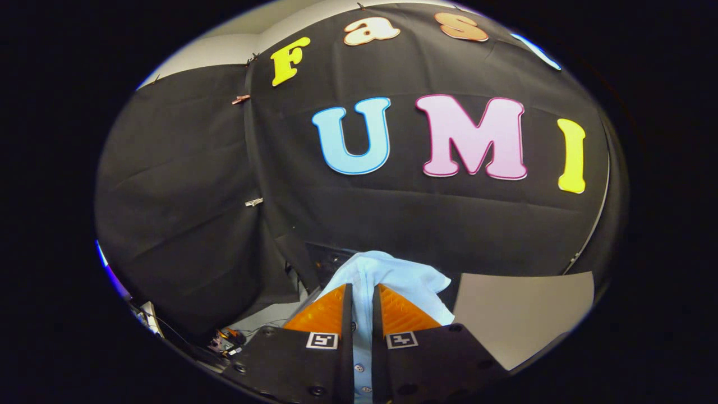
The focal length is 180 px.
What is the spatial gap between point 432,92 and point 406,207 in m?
0.465

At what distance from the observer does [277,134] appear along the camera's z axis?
0.747m

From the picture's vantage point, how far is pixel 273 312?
1.160 meters

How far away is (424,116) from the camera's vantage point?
0.478m

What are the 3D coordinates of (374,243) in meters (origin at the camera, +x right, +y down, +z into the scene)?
(0.046, 0.168, 0.783)

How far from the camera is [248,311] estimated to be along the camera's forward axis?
1.074 meters

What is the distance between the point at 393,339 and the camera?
62mm

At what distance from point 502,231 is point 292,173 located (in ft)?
3.024

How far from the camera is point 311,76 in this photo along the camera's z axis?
1.770 feet

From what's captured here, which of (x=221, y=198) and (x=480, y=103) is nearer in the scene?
(x=480, y=103)

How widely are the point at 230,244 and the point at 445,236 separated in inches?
43.14

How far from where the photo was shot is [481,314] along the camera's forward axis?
19.2 cm

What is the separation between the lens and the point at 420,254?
70.7 centimetres

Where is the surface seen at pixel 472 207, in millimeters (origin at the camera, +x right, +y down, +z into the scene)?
(360, -8, 538)

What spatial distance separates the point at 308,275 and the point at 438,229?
960 millimetres

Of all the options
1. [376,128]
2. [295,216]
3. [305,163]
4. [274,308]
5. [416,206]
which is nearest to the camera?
[376,128]

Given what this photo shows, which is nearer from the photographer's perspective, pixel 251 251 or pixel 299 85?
pixel 299 85

